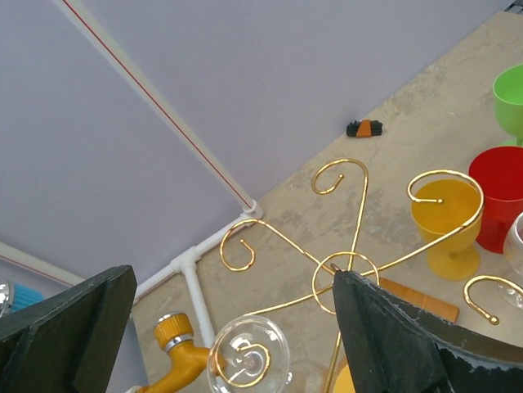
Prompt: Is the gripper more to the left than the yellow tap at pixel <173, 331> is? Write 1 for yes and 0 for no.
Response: 0

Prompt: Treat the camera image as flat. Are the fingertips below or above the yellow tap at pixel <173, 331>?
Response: above

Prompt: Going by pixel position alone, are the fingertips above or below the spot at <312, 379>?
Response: above

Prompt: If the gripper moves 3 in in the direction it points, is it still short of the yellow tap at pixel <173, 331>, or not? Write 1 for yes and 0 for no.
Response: 0

